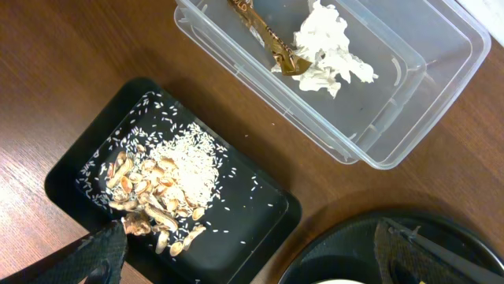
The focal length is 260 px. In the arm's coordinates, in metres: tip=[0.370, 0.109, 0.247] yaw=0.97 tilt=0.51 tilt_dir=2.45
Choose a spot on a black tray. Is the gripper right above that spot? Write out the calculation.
Black tray: at (221, 260)
Where the gripper would land: (242, 178)
Gap right in the image ≈ -0.027 m
Gap up in the image ≈ -0.112 m
Image right, in the arm's axes = (cos(yaw), sin(yaw)) = (cos(0.97), sin(0.97)) = (0.565, 0.825)
Image up, in the arm's axes = (-sin(yaw), cos(yaw)) = (-0.825, 0.565)
Move = gap right × image right + gap up × image up = -0.027 × (0.565, 0.825) + (-0.112) × (-0.825, 0.565) = (0.077, -0.086) m
Target = tip + move = (0.370, 0.109) + (0.077, -0.086) = (0.447, 0.023) m
Distance to move = √(0.077² + (-0.086)²) = 0.115 m
Lined up (within 0.02 m)? 0.115 ≥ 0.02, so no
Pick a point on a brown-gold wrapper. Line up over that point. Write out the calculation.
Brown-gold wrapper: at (294, 65)
Where the gripper would land: (242, 178)
Gap right in the image ≈ 0.063 m
Gap up in the image ≈ 0.141 m
Image right, in the arm's axes = (cos(yaw), sin(yaw)) = (cos(0.97), sin(0.97)) = (0.565, 0.825)
Image up, in the arm's axes = (-sin(yaw), cos(yaw)) = (-0.825, 0.565)
Move = gap right × image right + gap up × image up = 0.063 × (0.565, 0.825) + 0.141 × (-0.825, 0.565) = (-0.081, 0.132) m
Target = tip + move = (0.370, 0.109) + (-0.081, 0.132) = (0.289, 0.241) m
Distance to move = √((-0.081)² + 0.132²) = 0.155 m
Already lined up (within 0.02 m)? 0.155 ≥ 0.02, so no
